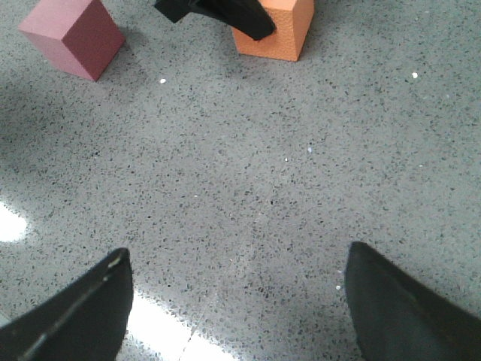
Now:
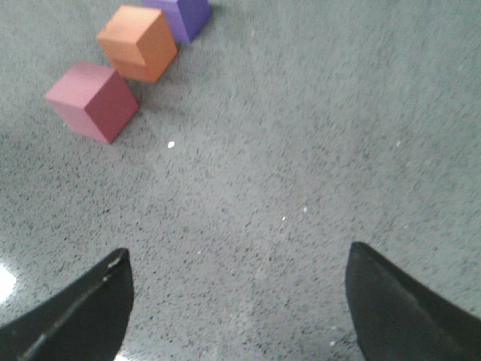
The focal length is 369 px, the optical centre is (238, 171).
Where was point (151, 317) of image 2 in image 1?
[147, 262]
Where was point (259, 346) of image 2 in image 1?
[261, 290]
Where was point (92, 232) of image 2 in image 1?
[81, 176]
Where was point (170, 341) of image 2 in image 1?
[169, 286]
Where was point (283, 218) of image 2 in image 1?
[286, 159]
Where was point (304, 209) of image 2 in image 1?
[309, 149]
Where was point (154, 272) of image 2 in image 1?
[149, 217]
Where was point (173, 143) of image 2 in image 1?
[164, 79]
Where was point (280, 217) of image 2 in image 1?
[282, 158]
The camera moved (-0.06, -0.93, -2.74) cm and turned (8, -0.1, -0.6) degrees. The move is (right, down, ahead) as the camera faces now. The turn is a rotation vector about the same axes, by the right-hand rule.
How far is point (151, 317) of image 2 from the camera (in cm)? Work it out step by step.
Match in image 1: (147, 262)
Lens distortion: small
Corrected for the turn = (147, 262) rotated by (-8, 0.1, 0.6) degrees = (142, 318)
Shift in x = 142 - 151 = -9 px, too small to triangulate
Depth by eye ≈ 30.7 cm
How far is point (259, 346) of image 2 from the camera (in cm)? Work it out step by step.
Match in image 1: (261, 290)
Lens distortion: small
Corrected for the turn = (261, 290) rotated by (-8, 0.1, 0.6) degrees = (261, 350)
Shift in y = 350 - 346 = 4 px, too small to triangulate
Depth by eye ≈ 28.1 cm
